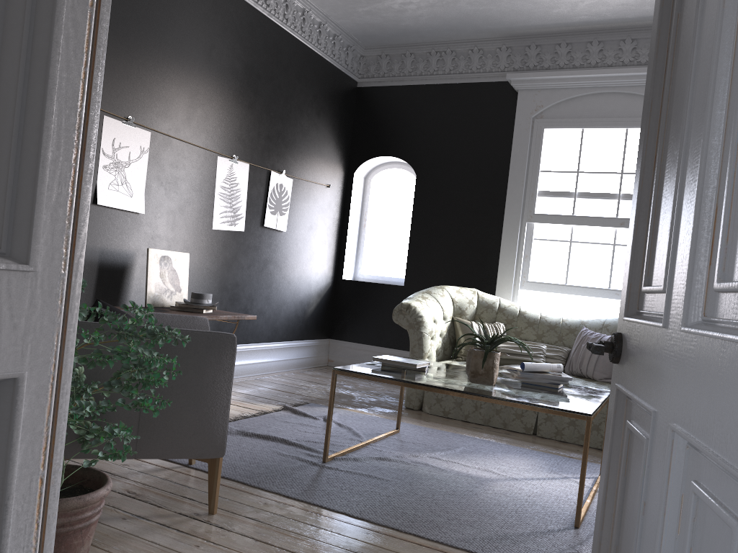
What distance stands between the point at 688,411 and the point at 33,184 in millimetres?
1072

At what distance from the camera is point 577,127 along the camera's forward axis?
662cm

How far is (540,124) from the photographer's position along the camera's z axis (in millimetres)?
6783

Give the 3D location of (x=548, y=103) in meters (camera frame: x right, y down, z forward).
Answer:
(1.89, -1.96, 6.73)

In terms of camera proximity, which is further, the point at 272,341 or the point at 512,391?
the point at 272,341

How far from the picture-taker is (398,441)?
4.44 meters

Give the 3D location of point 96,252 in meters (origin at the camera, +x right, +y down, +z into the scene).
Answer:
(-1.99, -0.27, 4.68)

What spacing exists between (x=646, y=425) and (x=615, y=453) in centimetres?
25

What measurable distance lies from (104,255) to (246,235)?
5.56 ft

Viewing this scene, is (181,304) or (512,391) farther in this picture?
(181,304)

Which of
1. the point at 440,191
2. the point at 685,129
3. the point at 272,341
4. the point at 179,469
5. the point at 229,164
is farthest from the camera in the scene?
the point at 440,191

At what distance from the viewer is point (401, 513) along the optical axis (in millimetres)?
3045

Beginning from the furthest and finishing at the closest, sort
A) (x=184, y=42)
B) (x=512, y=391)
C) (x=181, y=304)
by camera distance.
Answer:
(x=184, y=42), (x=181, y=304), (x=512, y=391)

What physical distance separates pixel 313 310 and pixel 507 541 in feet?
16.2

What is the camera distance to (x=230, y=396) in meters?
2.75

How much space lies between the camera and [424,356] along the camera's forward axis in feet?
18.5

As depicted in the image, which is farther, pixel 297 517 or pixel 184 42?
pixel 184 42

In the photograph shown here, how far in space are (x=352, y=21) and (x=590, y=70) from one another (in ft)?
8.49

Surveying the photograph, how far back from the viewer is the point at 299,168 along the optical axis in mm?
6941

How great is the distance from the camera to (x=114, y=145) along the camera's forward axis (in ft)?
15.5

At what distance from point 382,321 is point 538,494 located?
4199mm

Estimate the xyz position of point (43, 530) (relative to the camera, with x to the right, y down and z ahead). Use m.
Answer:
(-0.54, 0.40, 1.06)

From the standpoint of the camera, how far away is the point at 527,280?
684 centimetres
